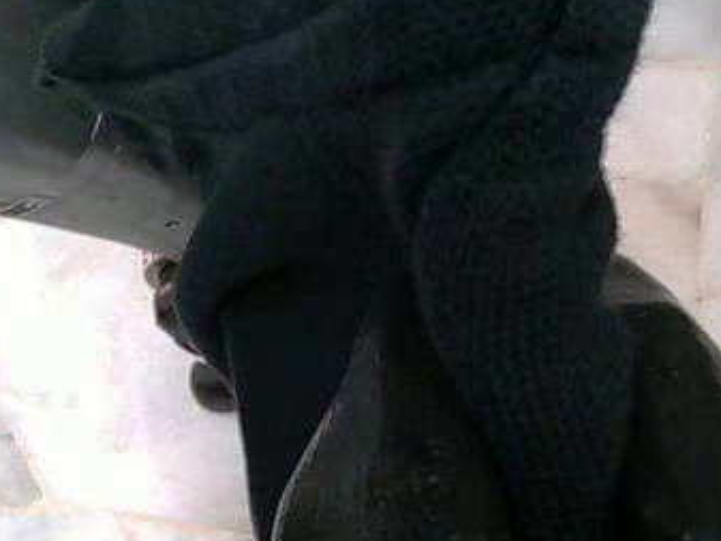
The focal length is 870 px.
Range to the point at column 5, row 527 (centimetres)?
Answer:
Estimated at 81.8 centimetres.
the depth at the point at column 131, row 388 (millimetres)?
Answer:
Estimated at 853 millimetres.
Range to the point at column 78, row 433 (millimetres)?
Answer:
843 millimetres from the camera.
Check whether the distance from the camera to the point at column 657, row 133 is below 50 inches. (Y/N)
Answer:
Y
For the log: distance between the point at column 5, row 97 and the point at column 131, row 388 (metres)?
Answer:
approx 0.617 metres
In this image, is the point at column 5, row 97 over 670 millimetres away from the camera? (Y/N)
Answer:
N
